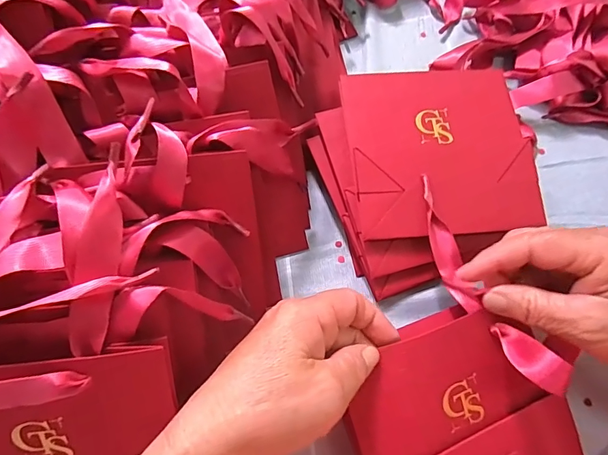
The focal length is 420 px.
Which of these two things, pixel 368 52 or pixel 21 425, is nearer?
pixel 21 425

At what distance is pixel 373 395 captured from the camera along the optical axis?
24.1cm

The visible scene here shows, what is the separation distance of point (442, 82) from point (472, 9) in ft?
0.466

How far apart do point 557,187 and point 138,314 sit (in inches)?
13.55

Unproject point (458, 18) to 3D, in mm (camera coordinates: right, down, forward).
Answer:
(156, -211, 422)

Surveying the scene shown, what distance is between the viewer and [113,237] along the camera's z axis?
217mm

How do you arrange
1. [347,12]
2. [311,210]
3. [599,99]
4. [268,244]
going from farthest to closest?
[347,12] → [599,99] → [311,210] → [268,244]

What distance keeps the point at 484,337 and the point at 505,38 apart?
295 millimetres

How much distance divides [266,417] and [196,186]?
0.454 feet

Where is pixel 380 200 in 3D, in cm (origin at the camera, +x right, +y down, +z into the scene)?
(5.6, -2.0, 30.3)

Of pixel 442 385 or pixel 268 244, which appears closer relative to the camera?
pixel 442 385

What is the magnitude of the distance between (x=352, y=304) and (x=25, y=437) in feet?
0.604

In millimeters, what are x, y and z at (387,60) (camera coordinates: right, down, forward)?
(81, -161, 404)

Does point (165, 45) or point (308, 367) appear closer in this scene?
point (308, 367)

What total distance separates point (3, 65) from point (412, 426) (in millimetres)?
303

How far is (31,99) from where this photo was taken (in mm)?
227

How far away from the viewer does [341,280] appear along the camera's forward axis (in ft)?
1.040

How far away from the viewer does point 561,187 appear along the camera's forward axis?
35.9cm

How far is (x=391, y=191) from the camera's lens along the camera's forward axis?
305mm

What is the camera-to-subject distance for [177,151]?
9.54 inches

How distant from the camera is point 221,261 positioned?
0.256m

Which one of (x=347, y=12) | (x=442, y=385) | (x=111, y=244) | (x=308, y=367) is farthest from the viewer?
(x=347, y=12)

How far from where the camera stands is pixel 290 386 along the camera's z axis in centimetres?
18.7
